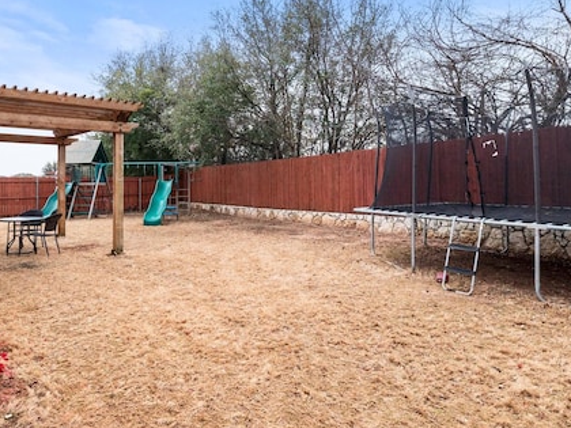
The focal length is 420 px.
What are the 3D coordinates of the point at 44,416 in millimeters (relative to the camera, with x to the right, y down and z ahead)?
(-1215, 1016, 2092)

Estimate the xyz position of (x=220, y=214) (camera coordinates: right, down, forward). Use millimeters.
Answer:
(-2272, -18, 14545)

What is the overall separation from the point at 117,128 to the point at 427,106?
15.6 ft

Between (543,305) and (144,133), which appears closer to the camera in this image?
(543,305)

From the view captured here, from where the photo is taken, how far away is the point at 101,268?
225 inches

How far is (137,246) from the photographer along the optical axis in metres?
7.72

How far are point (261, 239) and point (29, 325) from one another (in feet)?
17.7

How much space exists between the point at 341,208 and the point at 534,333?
702 cm

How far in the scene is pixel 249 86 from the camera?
45.3ft

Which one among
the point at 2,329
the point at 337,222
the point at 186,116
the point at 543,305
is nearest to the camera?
the point at 2,329

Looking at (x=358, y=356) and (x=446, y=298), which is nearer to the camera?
(x=358, y=356)

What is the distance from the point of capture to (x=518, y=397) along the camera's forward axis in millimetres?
2355

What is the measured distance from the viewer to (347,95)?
42.8 feet

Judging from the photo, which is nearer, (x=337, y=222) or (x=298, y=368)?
(x=298, y=368)

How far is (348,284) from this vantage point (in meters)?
4.81

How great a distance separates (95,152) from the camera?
668 inches

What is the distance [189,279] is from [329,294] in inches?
70.3

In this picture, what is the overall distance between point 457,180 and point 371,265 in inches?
104

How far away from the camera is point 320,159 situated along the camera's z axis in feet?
35.3

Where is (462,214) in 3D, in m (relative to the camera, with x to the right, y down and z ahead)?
(2.37, -0.01, 5.71)

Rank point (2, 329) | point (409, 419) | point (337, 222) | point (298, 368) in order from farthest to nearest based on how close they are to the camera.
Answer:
point (337, 222) > point (2, 329) > point (298, 368) > point (409, 419)

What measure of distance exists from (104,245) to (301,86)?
8.39 m

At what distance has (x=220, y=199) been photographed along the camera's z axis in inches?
581
